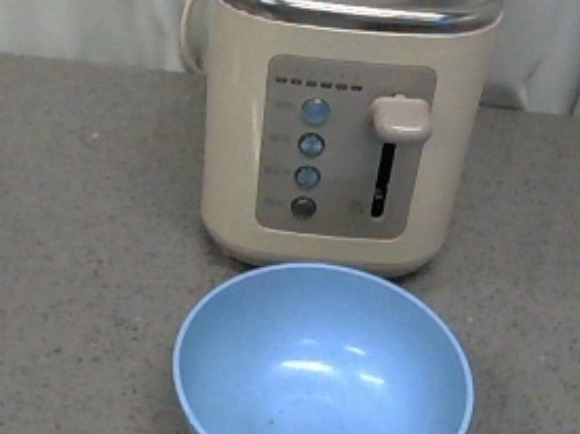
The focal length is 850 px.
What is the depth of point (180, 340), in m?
0.380
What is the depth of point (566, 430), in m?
0.426
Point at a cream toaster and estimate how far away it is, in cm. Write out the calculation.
Pixel: (355, 1)
Opposite edges: (208, 58), (481, 83)
Apparent size = √((481 − 208)² + (83 − 58)²) = 274 px
True size ≈ 14.0 cm
Distance from the camera = focal length × true size ÷ apparent size = 850 × 14.0 ÷ 274 = 43.4 cm
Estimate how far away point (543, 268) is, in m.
0.529
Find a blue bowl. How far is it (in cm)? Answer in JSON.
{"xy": [321, 382], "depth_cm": 43.2}
